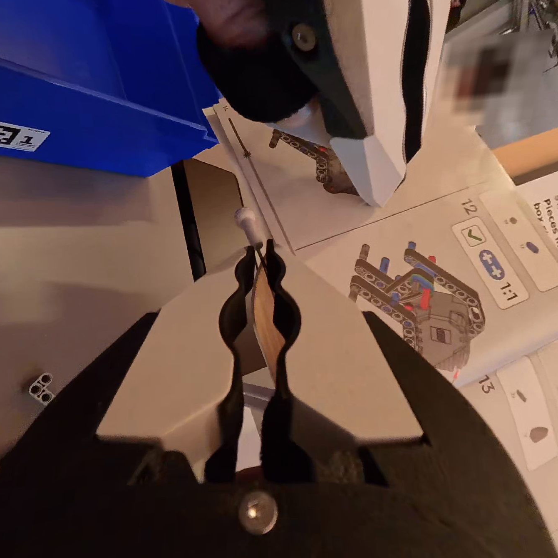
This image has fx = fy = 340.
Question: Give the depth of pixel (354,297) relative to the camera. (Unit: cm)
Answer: Maybe 14.7 centimeters.

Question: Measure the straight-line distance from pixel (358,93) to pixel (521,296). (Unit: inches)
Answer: That's roughly 5.0 inches.

